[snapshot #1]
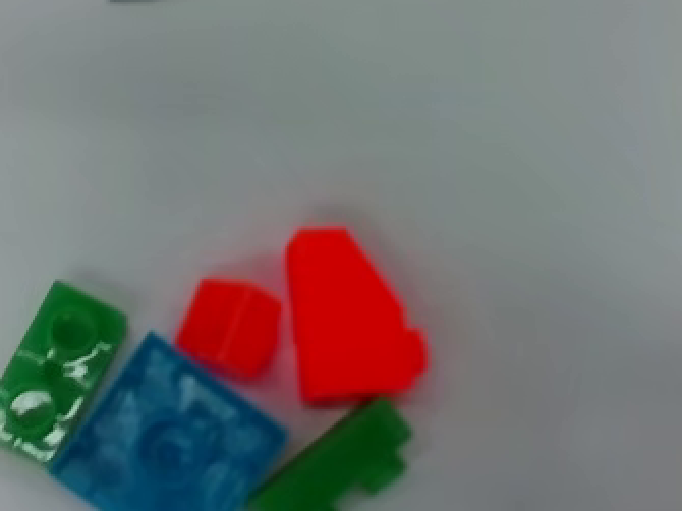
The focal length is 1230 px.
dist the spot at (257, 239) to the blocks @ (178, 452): 4.6 centimetres
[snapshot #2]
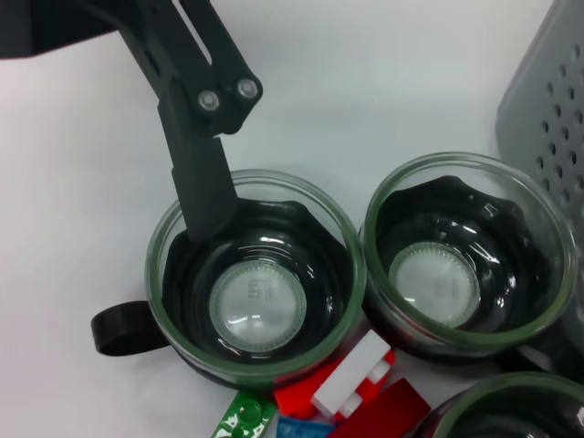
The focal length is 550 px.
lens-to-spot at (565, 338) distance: 19.7 centimetres
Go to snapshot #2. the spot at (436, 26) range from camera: 29.8 centimetres
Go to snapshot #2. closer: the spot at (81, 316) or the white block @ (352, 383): the white block @ (352, 383)
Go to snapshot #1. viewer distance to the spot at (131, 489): 22.6 centimetres
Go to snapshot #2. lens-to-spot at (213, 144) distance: 14.8 centimetres
